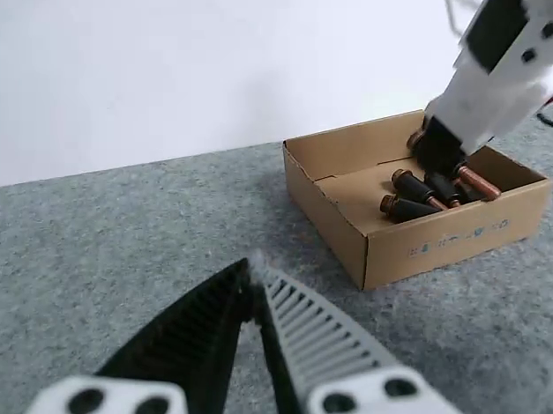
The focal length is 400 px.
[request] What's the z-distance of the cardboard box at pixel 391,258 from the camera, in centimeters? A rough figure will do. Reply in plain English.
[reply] The cardboard box at pixel 391,258 appears at a camera distance of 26 centimeters.
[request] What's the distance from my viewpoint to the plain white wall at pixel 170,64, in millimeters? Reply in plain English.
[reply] The distance between the lens and the plain white wall at pixel 170,64 is 416 millimeters.
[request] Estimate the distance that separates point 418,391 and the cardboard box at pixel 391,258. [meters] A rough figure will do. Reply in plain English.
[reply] In the real scene, point 418,391 and the cardboard box at pixel 391,258 are separated by 0.19 meters, point to point.
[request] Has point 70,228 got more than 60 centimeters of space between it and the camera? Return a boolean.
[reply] False
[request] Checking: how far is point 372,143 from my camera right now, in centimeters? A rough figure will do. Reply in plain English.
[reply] Point 372,143 appears at a camera distance of 39 centimeters.
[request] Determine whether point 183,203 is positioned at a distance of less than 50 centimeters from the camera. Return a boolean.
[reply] True
